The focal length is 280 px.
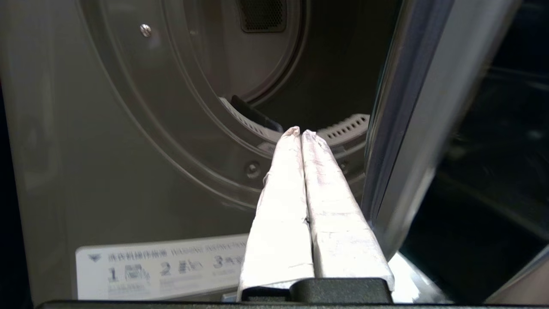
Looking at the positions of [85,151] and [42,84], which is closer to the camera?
[42,84]

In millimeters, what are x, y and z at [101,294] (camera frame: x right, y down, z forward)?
(-209, 165, 338)

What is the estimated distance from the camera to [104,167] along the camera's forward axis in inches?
11.36

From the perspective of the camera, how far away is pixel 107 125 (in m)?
0.277

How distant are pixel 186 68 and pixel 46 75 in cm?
12.3

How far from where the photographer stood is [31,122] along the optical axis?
0.249 metres

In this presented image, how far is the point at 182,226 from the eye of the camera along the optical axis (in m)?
0.354

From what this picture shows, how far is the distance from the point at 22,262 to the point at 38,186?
0.091 metres

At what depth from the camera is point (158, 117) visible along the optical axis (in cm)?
30.4

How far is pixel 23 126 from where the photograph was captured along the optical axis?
248mm

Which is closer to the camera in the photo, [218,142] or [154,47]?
[154,47]

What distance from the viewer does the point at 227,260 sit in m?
0.397

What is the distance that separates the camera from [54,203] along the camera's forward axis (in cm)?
28.1

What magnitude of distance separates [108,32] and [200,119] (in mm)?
124

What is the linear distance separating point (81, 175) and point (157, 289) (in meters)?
0.187

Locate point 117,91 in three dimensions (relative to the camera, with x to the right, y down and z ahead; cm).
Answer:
(-15.2, -6.5, 27.1)
